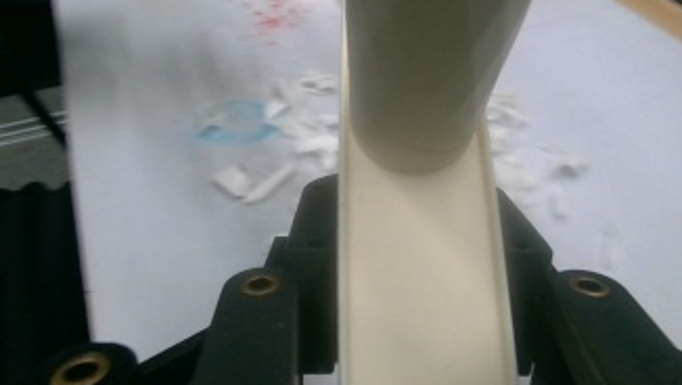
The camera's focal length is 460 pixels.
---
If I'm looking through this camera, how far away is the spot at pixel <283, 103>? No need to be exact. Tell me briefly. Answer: Somewhere near 33 centimeters.
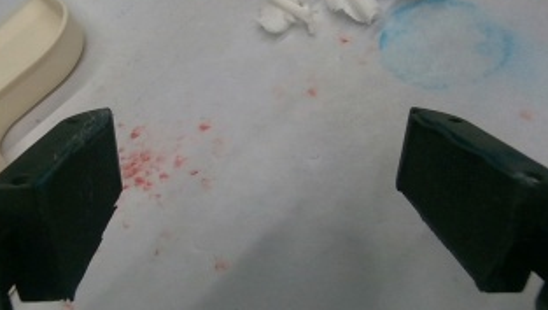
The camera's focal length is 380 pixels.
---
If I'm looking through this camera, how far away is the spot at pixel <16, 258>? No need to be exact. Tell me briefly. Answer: It's roughly 7 centimeters from the lens.
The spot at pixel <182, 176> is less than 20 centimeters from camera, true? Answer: Yes.
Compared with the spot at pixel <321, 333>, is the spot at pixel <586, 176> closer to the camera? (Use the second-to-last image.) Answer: No.
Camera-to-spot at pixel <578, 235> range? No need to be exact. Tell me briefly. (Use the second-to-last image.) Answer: About 26 centimeters from the camera.
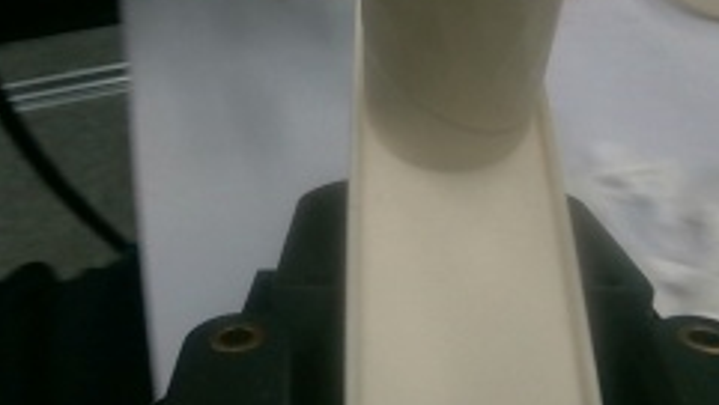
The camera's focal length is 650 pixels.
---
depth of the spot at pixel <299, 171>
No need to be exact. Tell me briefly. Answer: About 24 centimeters.
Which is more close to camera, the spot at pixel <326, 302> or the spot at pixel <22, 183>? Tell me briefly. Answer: The spot at pixel <326, 302> is in front.
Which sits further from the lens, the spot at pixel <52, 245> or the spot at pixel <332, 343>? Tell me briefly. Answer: The spot at pixel <52, 245> is farther.
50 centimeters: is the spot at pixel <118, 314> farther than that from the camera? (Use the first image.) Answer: No.
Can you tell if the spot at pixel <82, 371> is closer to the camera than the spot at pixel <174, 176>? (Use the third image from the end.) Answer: Yes.
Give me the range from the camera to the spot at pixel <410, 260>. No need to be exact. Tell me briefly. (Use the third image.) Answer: The spot at pixel <410, 260> sits about 8 centimeters away.
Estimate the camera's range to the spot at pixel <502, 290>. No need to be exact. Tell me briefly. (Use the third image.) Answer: The depth is 8 centimeters.
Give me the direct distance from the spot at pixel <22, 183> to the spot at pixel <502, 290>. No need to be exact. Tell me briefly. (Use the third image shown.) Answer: Estimated: 127 centimeters.
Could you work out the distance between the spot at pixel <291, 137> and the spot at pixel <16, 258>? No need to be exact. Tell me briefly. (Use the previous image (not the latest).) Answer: Around 10 centimeters.
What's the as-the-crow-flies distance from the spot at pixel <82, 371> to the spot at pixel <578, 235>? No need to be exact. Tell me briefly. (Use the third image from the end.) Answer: Close to 26 centimeters.
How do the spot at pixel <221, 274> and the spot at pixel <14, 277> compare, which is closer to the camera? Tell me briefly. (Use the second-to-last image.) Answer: The spot at pixel <14, 277> is the nearer one.
